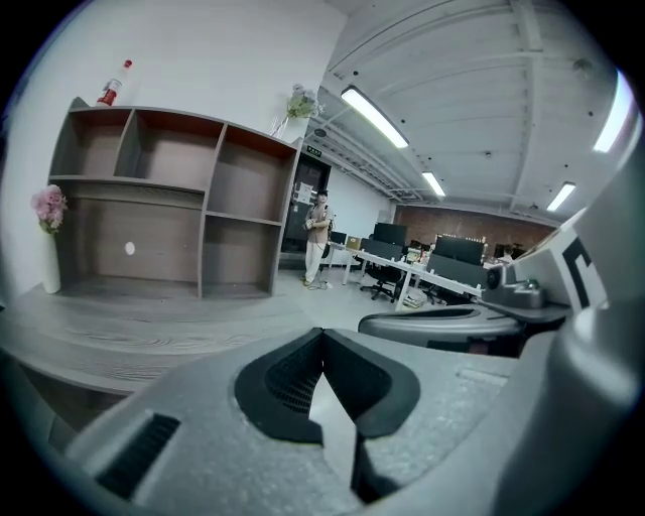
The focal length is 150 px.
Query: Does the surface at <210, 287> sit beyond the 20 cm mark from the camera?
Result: yes
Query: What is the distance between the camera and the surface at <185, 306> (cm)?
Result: 34.5 cm
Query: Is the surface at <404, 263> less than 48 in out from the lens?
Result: no
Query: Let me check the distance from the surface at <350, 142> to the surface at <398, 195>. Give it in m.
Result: 2.848 m
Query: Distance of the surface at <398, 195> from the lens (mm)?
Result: 4504 mm
